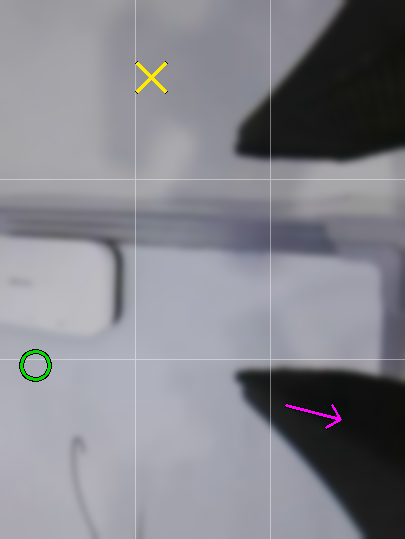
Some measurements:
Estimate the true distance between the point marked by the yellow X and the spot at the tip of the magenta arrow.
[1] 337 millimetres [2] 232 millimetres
1
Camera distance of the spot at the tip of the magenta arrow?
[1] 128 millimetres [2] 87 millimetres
2
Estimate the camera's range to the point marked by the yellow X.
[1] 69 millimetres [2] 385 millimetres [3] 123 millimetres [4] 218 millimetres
2
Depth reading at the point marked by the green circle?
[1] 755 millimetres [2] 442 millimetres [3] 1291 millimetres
2
